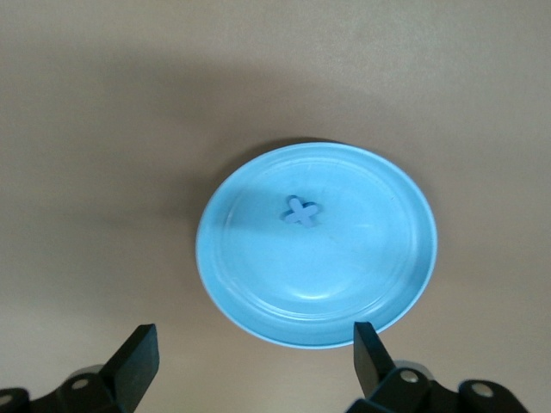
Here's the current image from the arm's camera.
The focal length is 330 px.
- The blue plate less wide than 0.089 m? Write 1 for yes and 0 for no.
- 0
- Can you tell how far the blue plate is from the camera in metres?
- ~0.291 m
